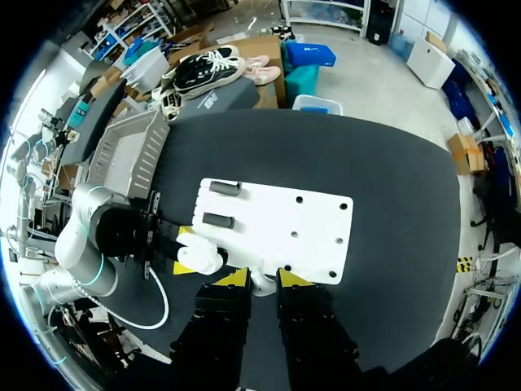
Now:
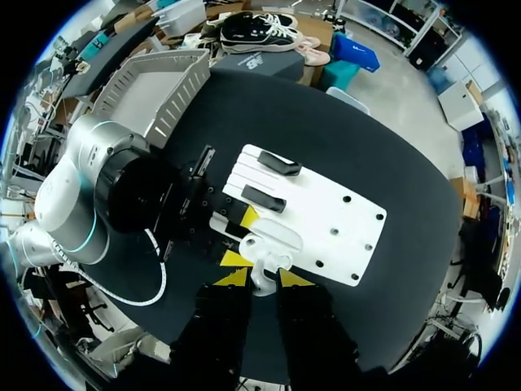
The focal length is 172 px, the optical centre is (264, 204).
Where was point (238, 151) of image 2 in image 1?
[198, 186]
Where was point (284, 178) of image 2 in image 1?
[235, 198]
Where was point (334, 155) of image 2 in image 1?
[278, 163]
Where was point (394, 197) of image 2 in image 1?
[360, 183]
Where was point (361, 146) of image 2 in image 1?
[305, 144]
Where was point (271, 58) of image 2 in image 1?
[223, 91]
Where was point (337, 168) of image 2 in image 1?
[284, 173]
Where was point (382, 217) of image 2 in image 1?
[346, 205]
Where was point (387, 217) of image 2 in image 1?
[354, 204]
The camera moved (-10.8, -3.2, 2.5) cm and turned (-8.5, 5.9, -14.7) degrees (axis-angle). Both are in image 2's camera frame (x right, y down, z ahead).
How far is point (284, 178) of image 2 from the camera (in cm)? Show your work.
In image 1: (235, 198)
Lens distortion: small
Corrected for the turn = (235, 198) rotated by (8.5, -5.9, 14.7) degrees = (222, 162)
Disparity in x = 222 - 284 = -62 px
Pixels from centre = 222 - 264 = -42 px
Depth = (focal length * move right - pixels from centre * move ahead) / disparity = (172 * (-10.8) - (-42) * 2.5) / (-62) = (-1857.6 - (-105)) / (-62) = -1752.6 / (-62) = 28.3 cm
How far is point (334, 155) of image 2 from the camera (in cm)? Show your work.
In image 1: (278, 163)
Lens distortion: too large to triangulate
Estimated depth ≈ 29.1 cm
